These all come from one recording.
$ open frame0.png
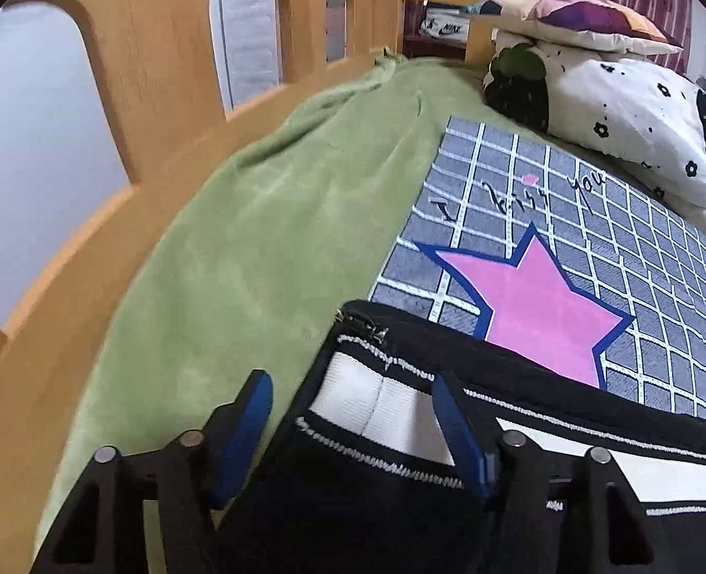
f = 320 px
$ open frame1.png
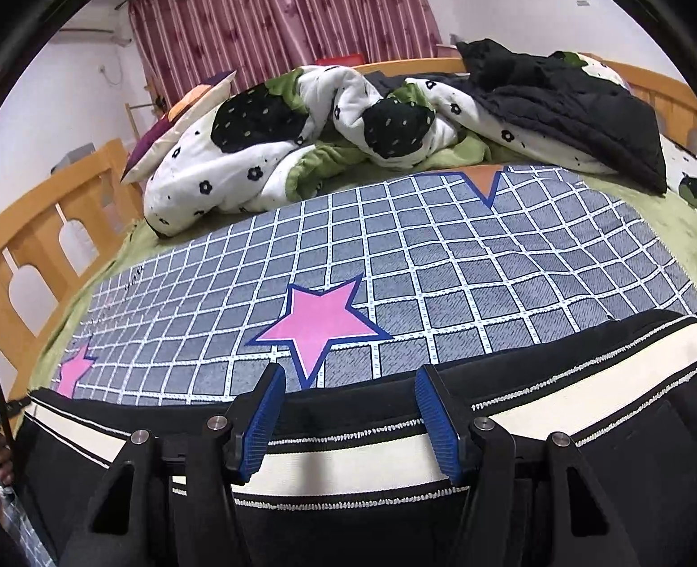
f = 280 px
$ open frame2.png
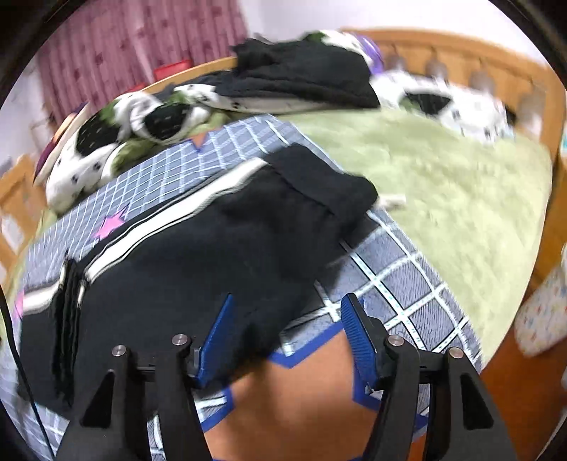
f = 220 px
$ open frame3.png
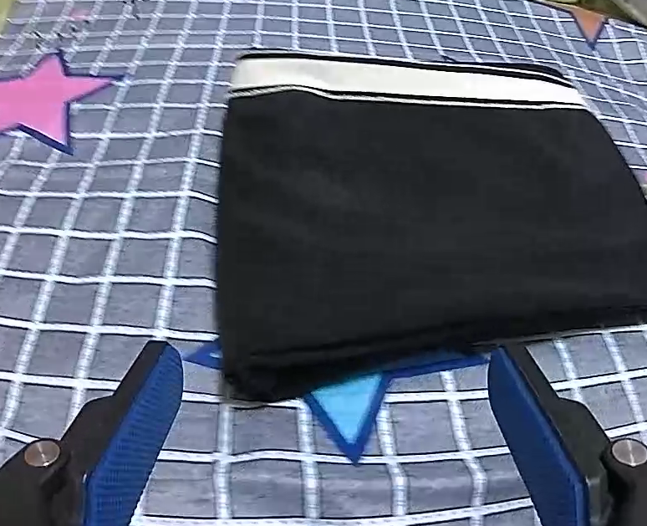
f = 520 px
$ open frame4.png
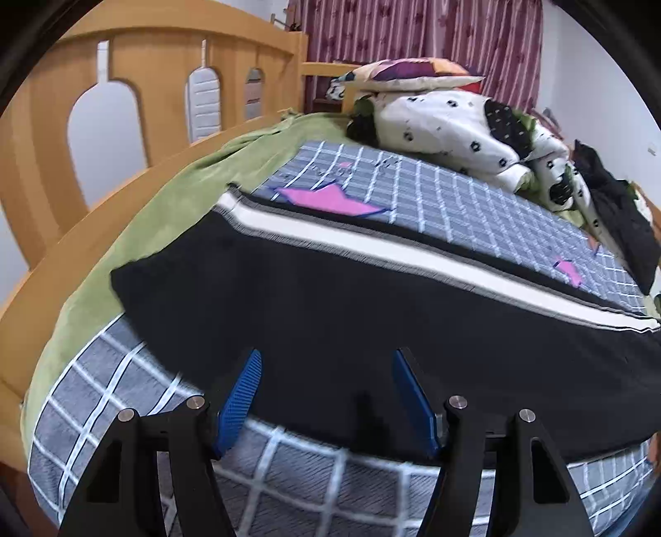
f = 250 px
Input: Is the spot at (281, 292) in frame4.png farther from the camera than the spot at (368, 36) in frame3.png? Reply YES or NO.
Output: NO.
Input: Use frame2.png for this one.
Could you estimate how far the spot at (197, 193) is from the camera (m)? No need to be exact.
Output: 0.26 metres.
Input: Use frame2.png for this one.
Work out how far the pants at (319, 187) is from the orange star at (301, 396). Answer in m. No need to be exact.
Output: 0.17 metres.
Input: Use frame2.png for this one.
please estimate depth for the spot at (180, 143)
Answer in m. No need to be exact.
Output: 0.48 metres.
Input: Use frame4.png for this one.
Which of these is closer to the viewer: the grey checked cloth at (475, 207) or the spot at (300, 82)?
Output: The grey checked cloth at (475, 207).
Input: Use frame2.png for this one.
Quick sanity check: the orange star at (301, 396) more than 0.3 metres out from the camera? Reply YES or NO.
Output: NO.
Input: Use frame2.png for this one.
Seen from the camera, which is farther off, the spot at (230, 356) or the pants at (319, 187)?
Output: The pants at (319, 187).
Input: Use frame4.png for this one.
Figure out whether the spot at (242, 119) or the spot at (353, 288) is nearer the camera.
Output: The spot at (353, 288).
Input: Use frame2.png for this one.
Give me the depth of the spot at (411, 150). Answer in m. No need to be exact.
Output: 0.33 metres.
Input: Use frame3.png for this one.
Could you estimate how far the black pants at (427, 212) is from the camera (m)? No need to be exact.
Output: 0.33 metres.
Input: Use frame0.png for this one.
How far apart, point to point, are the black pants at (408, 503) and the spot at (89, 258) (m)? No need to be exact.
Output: 0.22 metres.
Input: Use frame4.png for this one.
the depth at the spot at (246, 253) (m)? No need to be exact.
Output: 0.24 metres.
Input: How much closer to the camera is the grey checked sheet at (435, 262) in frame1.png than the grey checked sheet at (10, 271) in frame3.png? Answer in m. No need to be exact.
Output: 0.05 metres.
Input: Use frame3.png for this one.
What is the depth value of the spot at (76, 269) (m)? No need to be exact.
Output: 0.32 metres.
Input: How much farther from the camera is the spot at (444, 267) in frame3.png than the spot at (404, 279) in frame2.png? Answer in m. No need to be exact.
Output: 0.14 metres.
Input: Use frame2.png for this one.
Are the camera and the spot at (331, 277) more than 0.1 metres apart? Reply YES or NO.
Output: YES.
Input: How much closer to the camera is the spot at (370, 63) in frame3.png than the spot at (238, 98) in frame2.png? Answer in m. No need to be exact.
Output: 0.14 metres.
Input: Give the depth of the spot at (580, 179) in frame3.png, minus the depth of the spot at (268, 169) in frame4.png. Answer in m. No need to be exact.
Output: -0.06 metres.
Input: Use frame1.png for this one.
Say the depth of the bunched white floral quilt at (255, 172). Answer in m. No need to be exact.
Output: 0.43 metres.
